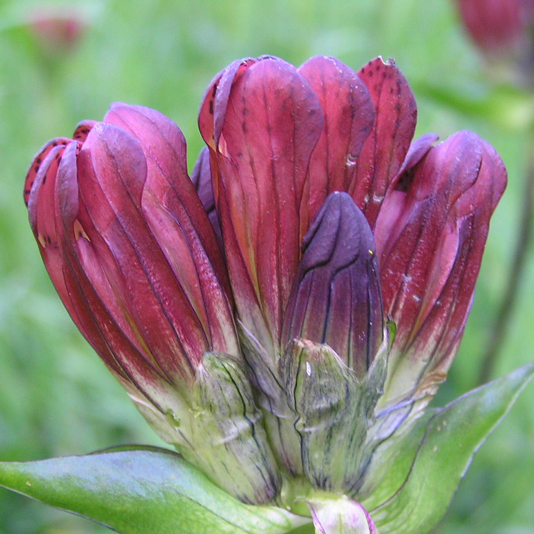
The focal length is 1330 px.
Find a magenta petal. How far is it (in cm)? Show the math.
Position in the image: (260, 181)
Endpoints: (260, 60), (268, 344)
Size in the image = √((268 − 260)² + (344 − 60)²) = 284 px
True size ≈ 2.8 cm
Depth = focal length × true size ÷ size in the image = 1330 × 2.8 ÷ 284 = 13.1 cm
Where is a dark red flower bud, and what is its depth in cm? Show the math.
Position in the image: (143, 276)
Endpoints: (83, 123), (241, 497)
Size in the image = √((241 − 83)² + (497 − 123)²) = 406 px
True size ≈ 4.1 cm
Depth = focal length × true size ÷ size in the image = 1330 × 4.1 ÷ 406 = 13.4 cm
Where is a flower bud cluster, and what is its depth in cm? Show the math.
Position in the image: (270, 267)
Endpoints: (31, 220), (470, 305)
Size in the image = √((470 − 31)² + (305 − 220)²) = 447 px
True size ≈ 4.5 cm
Depth = focal length × true size ÷ size in the image = 1330 × 4.5 ÷ 447 = 13.4 cm
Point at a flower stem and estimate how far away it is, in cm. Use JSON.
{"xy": [519, 252], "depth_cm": 26.7}
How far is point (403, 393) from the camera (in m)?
0.141
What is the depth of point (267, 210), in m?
0.134
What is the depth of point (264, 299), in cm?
13.7
